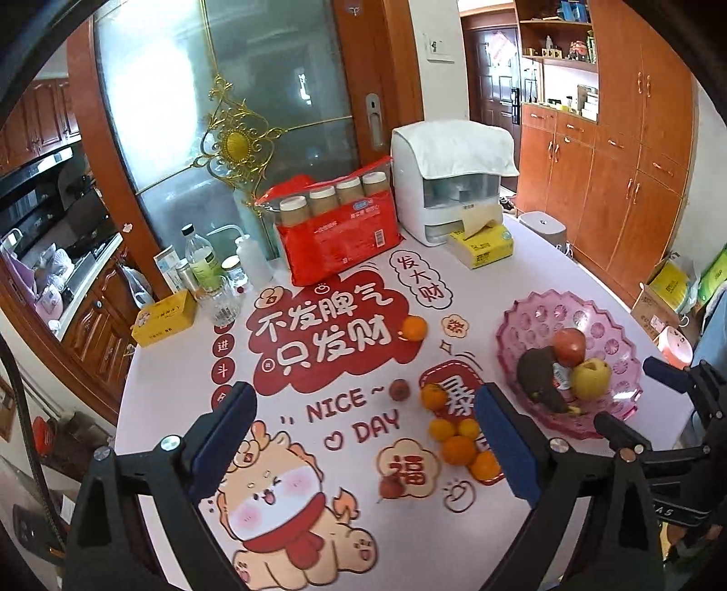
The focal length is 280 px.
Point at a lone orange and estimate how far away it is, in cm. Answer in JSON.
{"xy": [415, 328], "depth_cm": 45.7}
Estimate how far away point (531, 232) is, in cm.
67.6
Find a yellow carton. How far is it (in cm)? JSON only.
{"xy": [166, 318], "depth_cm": 55.5}
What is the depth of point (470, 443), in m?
0.305
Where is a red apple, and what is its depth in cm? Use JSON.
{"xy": [570, 345], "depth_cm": 35.0}
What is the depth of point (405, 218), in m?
0.684
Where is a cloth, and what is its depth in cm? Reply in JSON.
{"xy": [457, 149], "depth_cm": 50.5}
